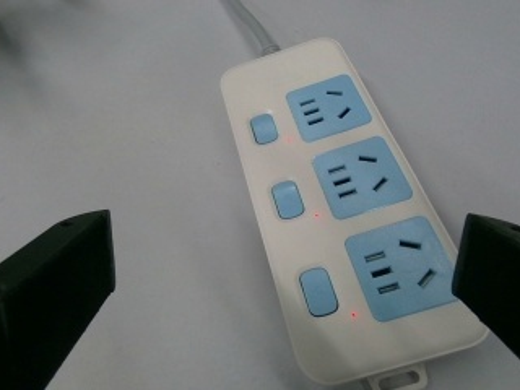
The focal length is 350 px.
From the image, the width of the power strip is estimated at 2.7 inches.
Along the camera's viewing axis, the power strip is 5.6 inches out.
